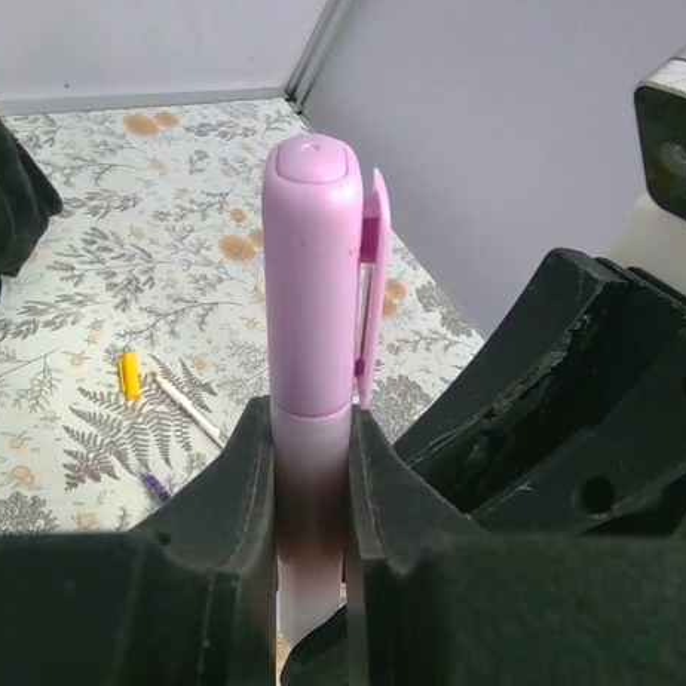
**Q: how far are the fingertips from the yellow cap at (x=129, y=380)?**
42.8 centimetres away.

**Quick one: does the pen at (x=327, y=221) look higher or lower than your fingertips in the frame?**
In the frame, the pen at (x=327, y=221) appears higher than the fingertips.

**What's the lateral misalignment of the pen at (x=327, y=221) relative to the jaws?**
Best guess: 0.2 centimetres right.

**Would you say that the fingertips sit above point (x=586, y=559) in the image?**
Yes.

